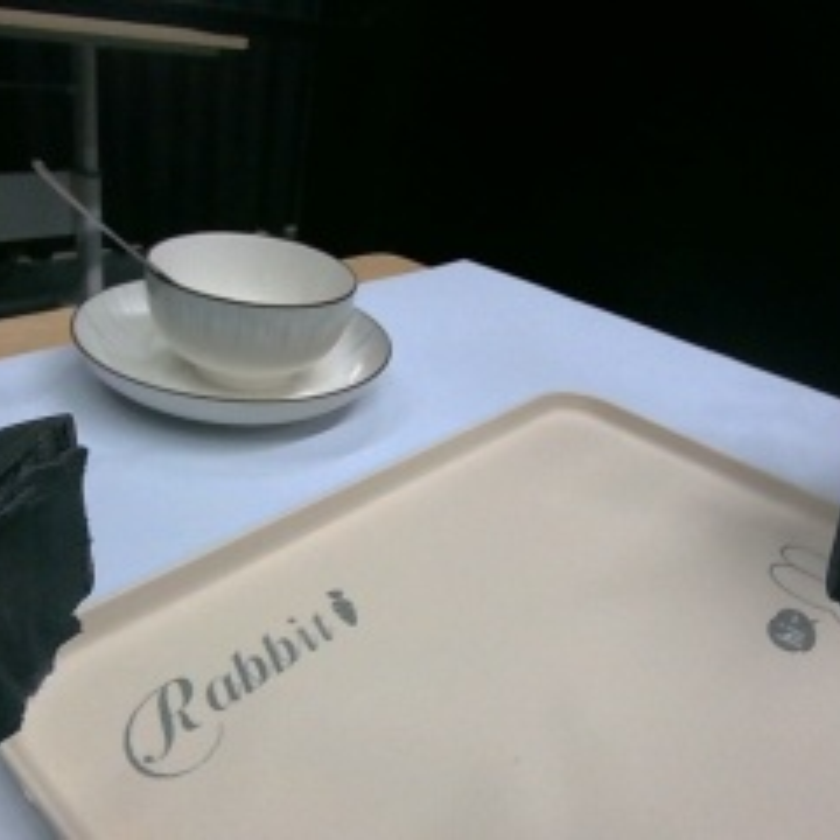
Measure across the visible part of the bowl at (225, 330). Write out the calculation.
Real size ≈ 10.2 cm
Opposite edges: (152, 309), (351, 309)
Apparent size = 351 - 152 = 199 px
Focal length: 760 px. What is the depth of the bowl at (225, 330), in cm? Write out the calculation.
Depth = focal length * real size / apparent size = 760 * 10.2 / 199 = 39.0 cm
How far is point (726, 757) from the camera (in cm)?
25.7
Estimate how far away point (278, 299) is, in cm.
45.9
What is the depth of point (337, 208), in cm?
169.8
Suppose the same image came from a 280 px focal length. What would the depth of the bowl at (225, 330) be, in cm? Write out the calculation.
Depth = focal length * real size / apparent size = 280 * 10.2 / 199 = 14.4 cm
